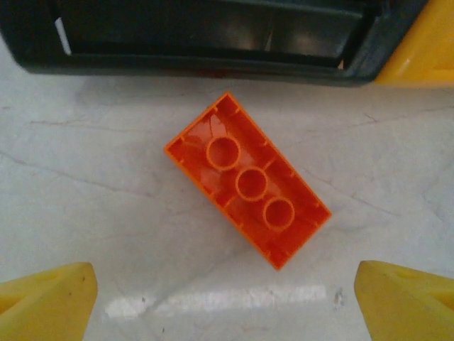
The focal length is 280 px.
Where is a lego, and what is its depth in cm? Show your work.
Location: (224, 153)
Edge pixels: (220, 209), (280, 153)
Span in pixels = √((280 − 220)² + (209 − 153)²) = 82 px
Physical span ≈ 3.1 cm
Depth = focal length × physical span / span in pixels = 280 × 3.1 / 82 = 10.6 cm
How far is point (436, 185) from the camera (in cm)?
14.8
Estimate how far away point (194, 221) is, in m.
0.12
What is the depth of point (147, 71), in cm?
9.0
